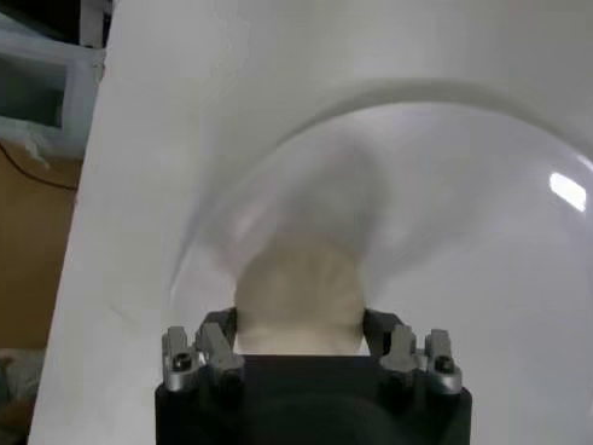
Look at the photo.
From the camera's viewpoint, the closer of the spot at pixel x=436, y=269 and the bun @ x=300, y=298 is the bun @ x=300, y=298.
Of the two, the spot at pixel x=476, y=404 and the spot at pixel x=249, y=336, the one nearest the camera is the spot at pixel x=249, y=336.
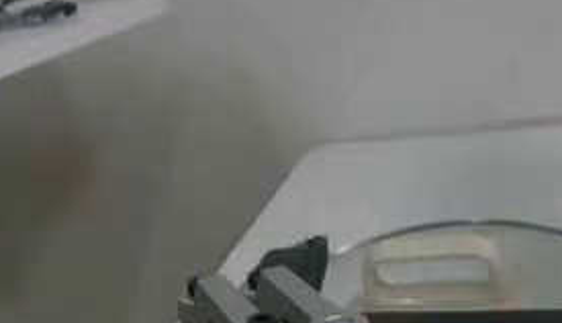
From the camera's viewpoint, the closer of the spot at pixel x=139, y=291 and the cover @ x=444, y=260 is the cover @ x=444, y=260.
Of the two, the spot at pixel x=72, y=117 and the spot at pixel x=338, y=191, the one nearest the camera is the spot at pixel x=338, y=191.
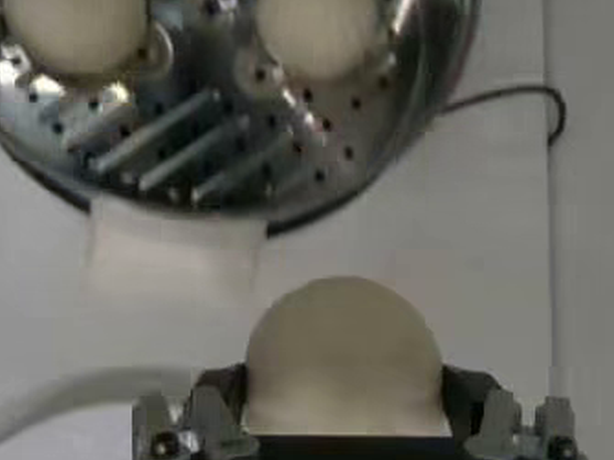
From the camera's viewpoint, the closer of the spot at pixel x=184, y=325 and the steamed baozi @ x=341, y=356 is the steamed baozi @ x=341, y=356.
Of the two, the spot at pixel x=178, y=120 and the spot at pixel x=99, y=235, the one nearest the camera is the spot at pixel x=99, y=235.
